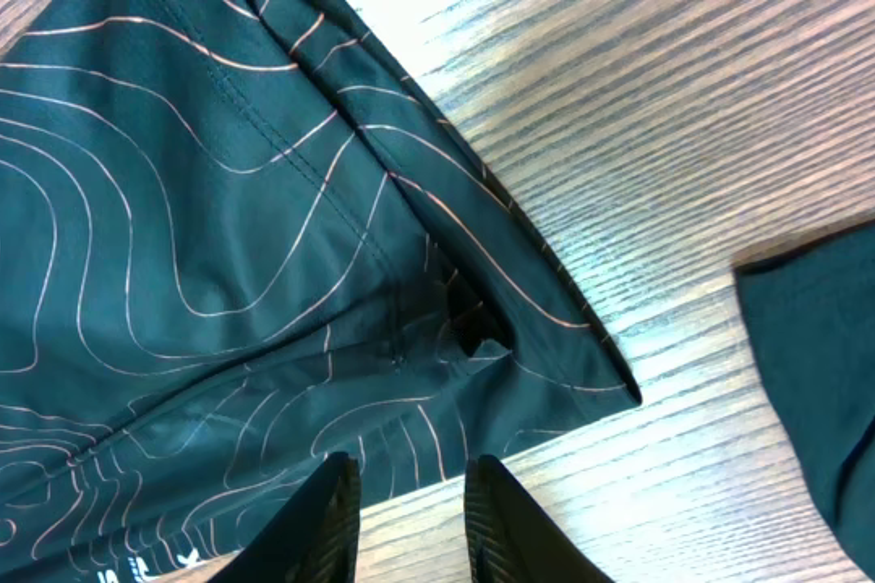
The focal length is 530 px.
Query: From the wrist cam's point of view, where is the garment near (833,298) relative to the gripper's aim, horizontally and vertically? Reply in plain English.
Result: Needs 5.2 inches to the right and 0.0 inches up to point at the garment near (833,298).
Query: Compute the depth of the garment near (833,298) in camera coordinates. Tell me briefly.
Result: About 6.5 inches.
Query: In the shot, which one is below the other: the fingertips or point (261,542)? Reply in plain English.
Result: In the shot, point (261,542) is below the fingertips.
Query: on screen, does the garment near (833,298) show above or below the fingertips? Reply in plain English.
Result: In the picture, the garment near (833,298) is above the fingertips.
